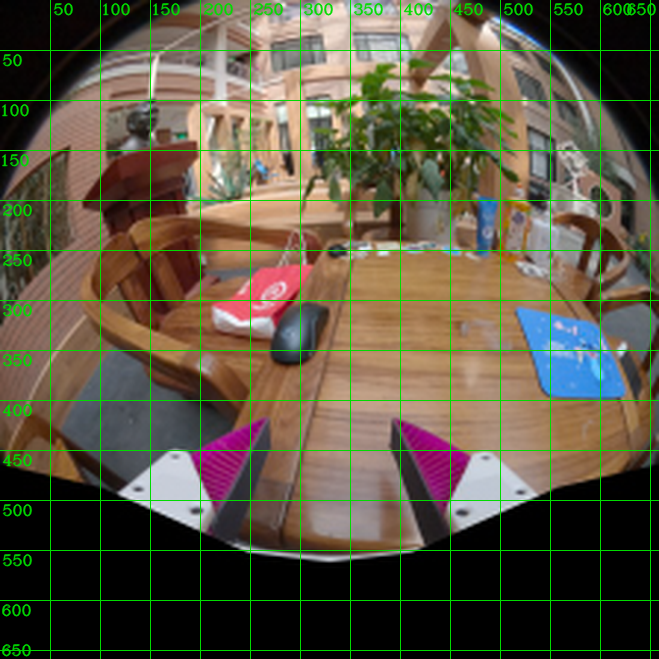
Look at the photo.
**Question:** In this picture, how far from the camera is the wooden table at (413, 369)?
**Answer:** 30.8 centimetres.

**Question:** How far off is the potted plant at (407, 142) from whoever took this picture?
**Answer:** 74.7 centimetres.

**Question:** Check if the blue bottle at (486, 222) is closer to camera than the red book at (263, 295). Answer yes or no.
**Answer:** Yes.

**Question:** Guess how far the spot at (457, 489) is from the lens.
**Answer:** 7.4 centimetres.

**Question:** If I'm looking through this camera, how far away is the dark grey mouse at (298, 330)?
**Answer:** 34.0 centimetres.

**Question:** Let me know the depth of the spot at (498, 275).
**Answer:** 48.9 centimetres.

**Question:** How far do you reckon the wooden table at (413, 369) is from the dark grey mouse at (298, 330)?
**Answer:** 15.7 centimetres.

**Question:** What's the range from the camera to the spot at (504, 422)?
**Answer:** 22.7 centimetres.

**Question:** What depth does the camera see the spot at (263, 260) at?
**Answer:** 184.8 centimetres.

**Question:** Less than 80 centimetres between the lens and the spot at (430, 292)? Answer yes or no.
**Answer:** Yes.

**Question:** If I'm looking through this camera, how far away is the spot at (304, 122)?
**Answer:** 344.2 centimetres.

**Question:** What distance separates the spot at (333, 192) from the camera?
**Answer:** 103.8 centimetres.

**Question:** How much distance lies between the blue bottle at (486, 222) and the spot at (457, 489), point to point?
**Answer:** 65.0 centimetres.

